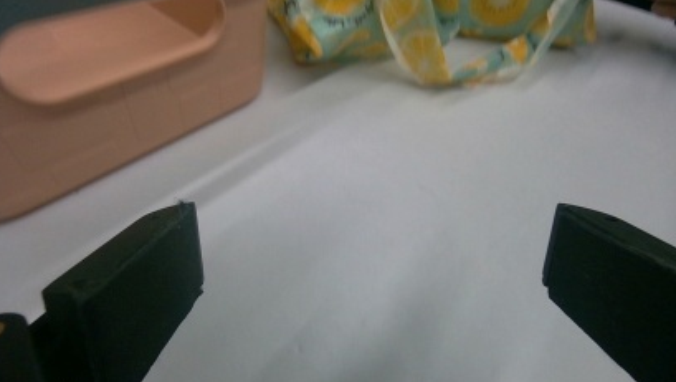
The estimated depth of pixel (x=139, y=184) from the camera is 17.5 cm.
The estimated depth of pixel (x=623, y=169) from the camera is 23.2 cm.
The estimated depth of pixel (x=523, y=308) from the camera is 15.7 cm.
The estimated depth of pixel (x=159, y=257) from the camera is 6.9 cm.
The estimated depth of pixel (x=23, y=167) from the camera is 13.9 cm.
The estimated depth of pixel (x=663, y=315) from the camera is 6.1 cm.
